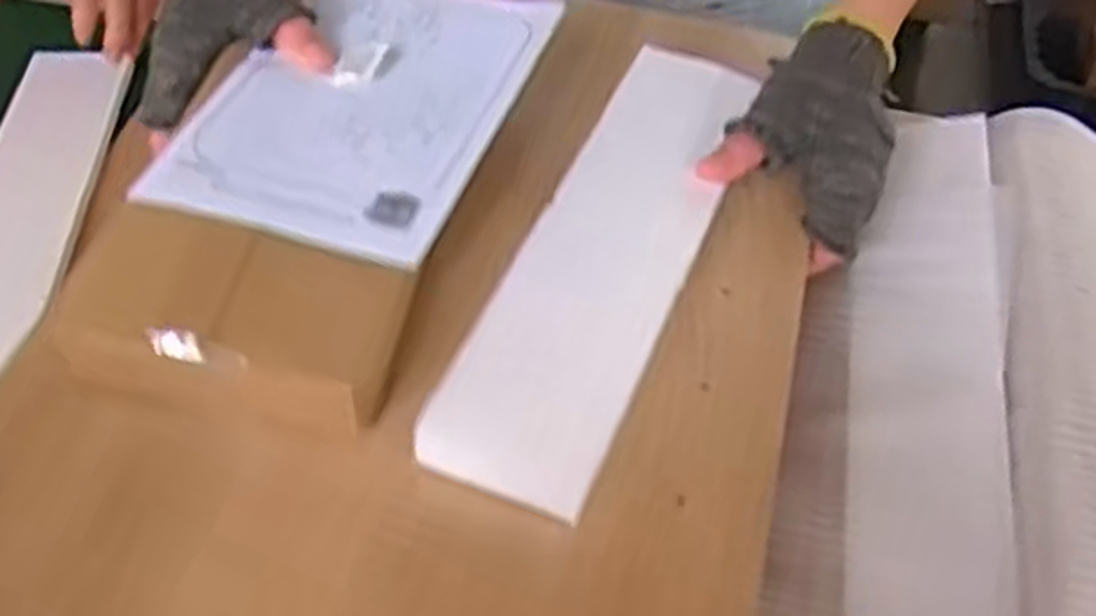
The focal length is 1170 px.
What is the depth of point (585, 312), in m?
0.564
